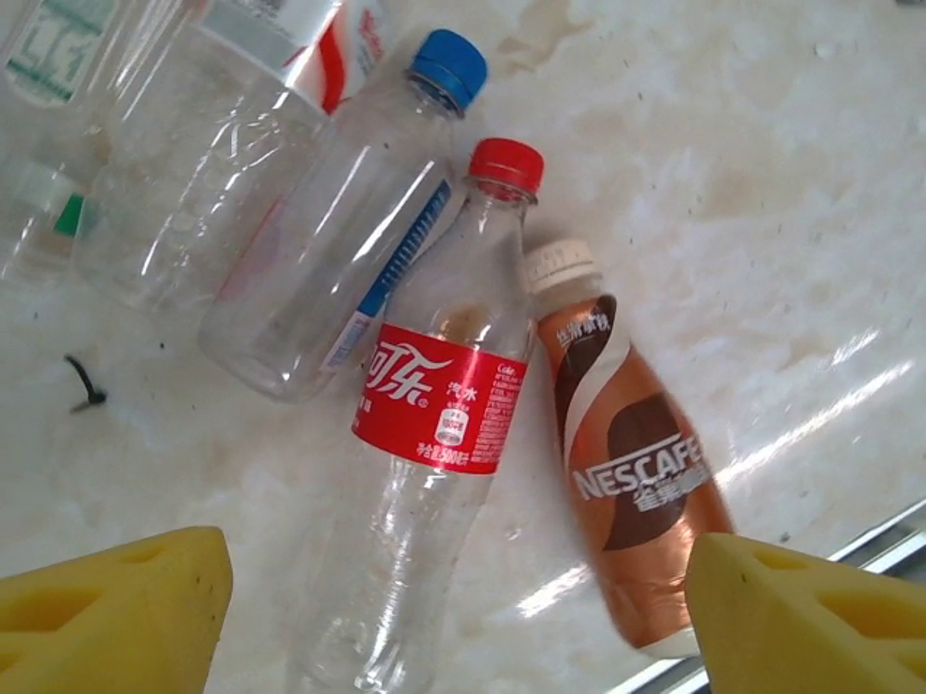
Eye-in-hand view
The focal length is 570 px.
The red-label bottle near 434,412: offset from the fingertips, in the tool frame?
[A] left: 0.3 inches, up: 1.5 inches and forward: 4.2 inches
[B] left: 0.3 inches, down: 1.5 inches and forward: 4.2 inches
B
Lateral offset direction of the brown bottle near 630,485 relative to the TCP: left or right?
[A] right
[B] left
A
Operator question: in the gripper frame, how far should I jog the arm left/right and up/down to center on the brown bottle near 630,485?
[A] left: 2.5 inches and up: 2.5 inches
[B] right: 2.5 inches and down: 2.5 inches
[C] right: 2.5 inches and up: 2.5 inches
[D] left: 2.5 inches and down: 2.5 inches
B
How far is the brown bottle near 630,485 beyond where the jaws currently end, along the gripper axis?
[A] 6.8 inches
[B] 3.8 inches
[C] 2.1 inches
B
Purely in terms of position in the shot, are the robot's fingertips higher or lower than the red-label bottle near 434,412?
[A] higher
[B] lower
B
